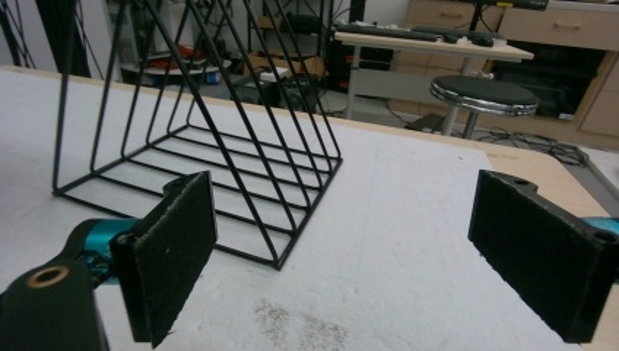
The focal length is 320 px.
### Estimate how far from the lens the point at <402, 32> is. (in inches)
About 55 inches.

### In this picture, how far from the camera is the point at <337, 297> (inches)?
About 7 inches.

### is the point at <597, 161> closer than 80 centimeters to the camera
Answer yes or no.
No.

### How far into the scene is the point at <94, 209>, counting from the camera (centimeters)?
About 23 centimeters.

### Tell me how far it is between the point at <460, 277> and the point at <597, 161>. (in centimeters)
About 233 centimeters.

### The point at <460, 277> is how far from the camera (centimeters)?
About 20 centimeters.

